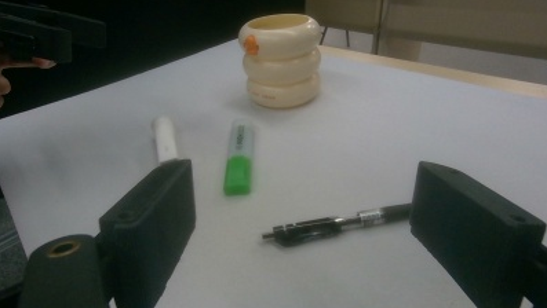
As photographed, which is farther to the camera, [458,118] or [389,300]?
[458,118]

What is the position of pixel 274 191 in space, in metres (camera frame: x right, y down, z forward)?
(0.001, 0.034, 0.271)

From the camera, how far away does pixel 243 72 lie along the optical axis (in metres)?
0.513

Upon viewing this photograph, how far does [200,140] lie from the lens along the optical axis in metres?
0.352

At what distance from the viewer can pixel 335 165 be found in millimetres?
293

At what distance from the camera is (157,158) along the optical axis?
307 millimetres

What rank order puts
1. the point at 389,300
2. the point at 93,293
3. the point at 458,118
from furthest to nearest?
the point at 458,118 > the point at 389,300 > the point at 93,293

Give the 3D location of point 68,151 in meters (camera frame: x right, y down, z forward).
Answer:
(-0.245, -0.002, 0.356)

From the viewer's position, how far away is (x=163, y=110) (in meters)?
0.424

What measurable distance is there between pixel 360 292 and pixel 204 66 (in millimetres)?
477

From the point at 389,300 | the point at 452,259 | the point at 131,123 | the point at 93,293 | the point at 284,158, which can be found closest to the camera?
the point at 93,293

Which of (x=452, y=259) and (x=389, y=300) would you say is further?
(x=389, y=300)

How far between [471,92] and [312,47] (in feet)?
0.722

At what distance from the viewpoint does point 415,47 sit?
6.253 feet

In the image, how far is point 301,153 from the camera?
12.38 inches

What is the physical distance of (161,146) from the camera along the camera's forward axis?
1.025 feet

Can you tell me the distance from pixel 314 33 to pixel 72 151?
319mm

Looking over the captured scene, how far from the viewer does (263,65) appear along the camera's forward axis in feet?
1.184

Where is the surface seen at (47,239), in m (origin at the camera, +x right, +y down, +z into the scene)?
(-0.187, 0.071, 0.246)

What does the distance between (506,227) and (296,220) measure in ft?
0.618

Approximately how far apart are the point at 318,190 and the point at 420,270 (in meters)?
0.101

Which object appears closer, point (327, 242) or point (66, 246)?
point (66, 246)

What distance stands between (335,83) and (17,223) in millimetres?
407
